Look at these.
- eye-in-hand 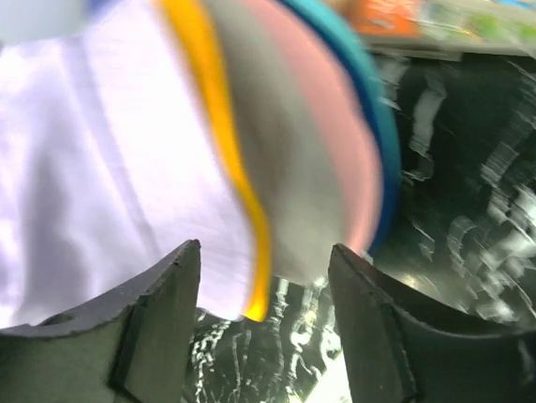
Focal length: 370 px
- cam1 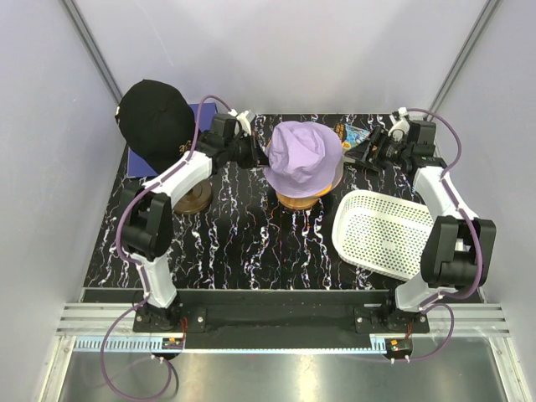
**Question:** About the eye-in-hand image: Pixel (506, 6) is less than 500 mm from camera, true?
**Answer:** yes

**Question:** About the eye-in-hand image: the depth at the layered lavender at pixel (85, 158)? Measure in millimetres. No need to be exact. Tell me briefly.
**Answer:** Roughly 177 mm.

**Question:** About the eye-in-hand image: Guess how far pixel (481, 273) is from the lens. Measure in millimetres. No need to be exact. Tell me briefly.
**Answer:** It's 264 mm away.

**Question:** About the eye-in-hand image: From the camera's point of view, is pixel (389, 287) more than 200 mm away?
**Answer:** no

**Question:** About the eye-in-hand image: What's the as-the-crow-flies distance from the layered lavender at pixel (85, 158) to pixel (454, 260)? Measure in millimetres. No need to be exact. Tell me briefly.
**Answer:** Just about 260 mm.

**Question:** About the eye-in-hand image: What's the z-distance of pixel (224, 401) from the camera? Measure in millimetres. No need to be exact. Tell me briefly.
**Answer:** The camera is 481 mm from pixel (224, 401).

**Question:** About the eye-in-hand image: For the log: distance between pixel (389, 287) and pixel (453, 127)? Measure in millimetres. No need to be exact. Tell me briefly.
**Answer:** The distance is about 231 mm.

